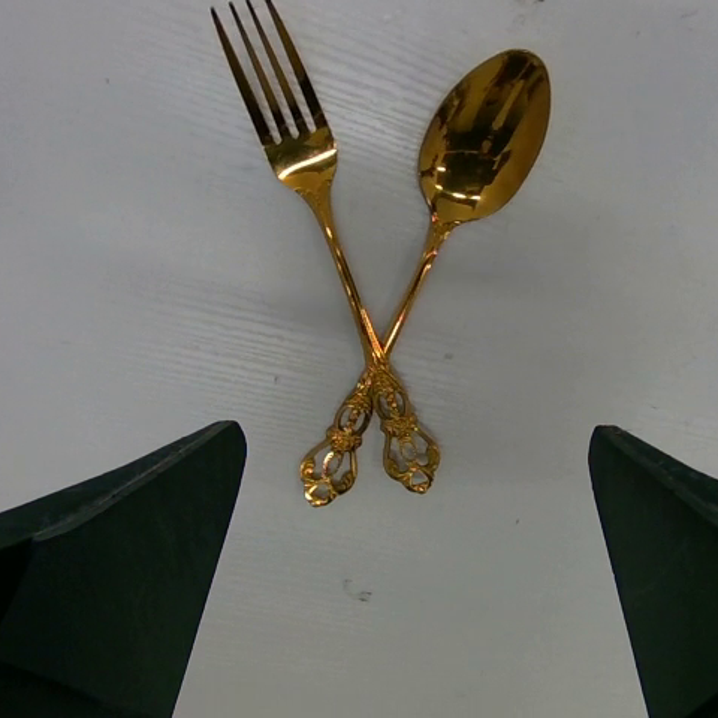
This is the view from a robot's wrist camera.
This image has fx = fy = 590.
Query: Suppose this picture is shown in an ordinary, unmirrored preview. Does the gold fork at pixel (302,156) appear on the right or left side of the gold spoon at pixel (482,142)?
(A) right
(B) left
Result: (B) left
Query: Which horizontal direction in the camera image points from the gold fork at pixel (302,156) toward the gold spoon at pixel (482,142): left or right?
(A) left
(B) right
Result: (B) right
